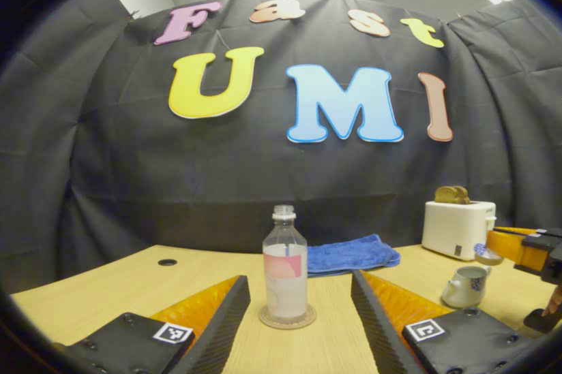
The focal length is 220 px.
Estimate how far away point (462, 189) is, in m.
0.514
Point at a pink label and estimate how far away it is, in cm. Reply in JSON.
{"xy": [280, 265], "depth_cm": 28.5}
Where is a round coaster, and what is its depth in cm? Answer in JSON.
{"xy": [310, 316], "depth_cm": 30.9}
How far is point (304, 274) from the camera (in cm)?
29.9
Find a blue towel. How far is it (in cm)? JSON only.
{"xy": [365, 253], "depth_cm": 55.6}
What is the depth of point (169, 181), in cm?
64.8
